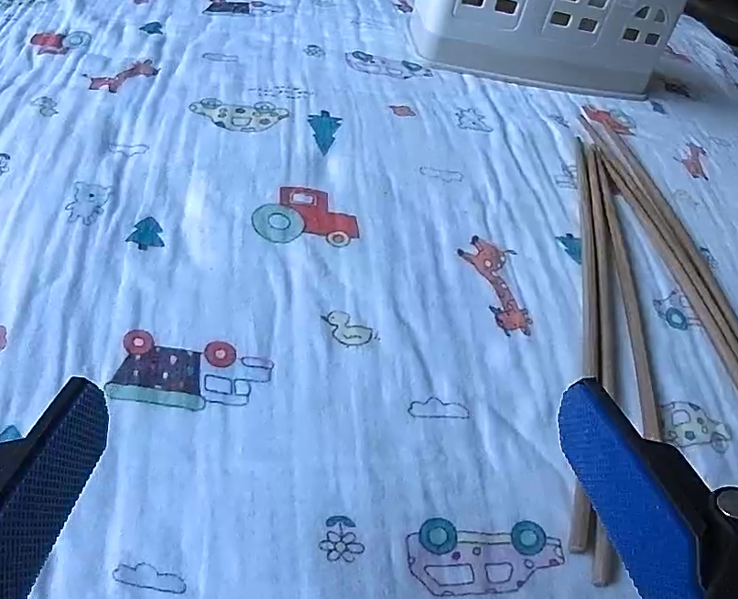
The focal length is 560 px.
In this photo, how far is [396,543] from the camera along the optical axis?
168 millimetres

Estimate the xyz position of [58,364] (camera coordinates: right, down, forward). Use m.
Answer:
(-0.108, 0.026, 0.177)

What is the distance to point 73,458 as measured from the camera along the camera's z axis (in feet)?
0.308

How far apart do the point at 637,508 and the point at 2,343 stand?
0.200 meters

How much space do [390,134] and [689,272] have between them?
175 mm

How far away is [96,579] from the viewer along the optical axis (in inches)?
5.52

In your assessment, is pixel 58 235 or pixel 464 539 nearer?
pixel 464 539

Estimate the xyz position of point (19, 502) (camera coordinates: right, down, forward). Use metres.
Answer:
(-0.053, 0.034, 0.072)

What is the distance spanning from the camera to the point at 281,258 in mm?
226

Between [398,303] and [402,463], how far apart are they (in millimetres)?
66

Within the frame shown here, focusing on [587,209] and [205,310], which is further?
[587,209]

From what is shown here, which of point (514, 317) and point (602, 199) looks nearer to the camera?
point (514, 317)

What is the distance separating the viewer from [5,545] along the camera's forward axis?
0.066m

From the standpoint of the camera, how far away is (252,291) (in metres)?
0.214

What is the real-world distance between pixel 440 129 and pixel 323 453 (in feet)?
0.626

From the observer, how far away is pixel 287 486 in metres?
0.173

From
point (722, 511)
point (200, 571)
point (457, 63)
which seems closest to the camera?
point (722, 511)

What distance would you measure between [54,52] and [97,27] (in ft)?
0.128

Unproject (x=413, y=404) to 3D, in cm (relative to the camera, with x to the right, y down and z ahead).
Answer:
(1.6, 3.8, 19.9)

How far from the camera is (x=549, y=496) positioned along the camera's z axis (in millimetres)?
186

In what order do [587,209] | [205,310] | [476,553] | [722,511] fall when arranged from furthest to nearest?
1. [587,209]
2. [205,310]
3. [476,553]
4. [722,511]

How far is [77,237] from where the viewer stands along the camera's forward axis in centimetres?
21.0

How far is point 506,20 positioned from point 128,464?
1.050 ft
